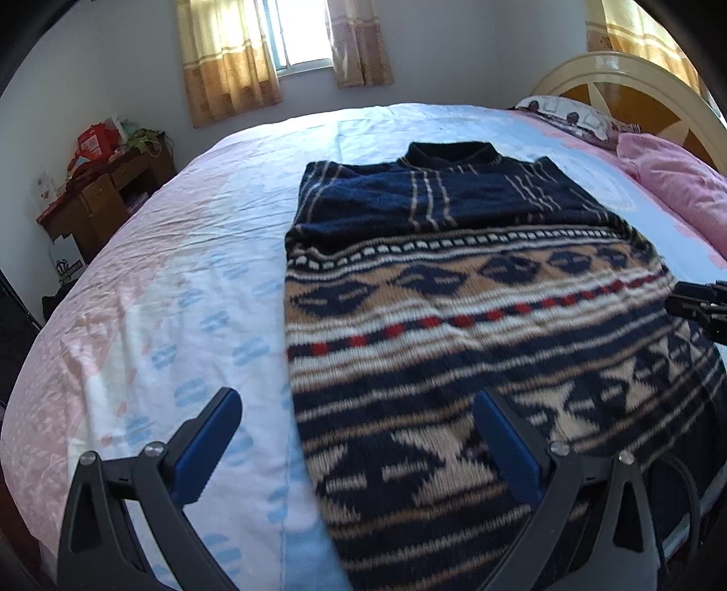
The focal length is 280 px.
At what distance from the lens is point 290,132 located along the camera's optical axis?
788mm

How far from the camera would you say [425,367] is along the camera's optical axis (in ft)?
0.518

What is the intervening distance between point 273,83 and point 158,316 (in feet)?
7.116

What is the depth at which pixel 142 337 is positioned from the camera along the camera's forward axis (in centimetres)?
21.9

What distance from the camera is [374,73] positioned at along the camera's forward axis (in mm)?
1497

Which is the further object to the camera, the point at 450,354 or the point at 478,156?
the point at 478,156

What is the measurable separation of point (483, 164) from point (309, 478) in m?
0.468

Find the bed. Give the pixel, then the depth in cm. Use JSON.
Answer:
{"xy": [191, 291], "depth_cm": 26.1}

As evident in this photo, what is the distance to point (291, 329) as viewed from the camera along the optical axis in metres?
0.198

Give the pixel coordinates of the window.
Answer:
[299,32]

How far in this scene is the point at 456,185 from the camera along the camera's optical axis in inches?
12.83

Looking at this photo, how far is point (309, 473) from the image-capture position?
0.423 feet

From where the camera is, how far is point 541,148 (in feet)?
1.720

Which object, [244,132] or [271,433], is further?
[244,132]

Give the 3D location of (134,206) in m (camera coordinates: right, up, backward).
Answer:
(-1.581, 0.745, -1.417)

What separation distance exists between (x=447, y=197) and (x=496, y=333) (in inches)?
7.83

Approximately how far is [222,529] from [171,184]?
87.4 centimetres

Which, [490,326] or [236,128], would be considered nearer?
[490,326]

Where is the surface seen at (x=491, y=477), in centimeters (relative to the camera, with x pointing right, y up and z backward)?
(6.5, -8.0, -10.4)
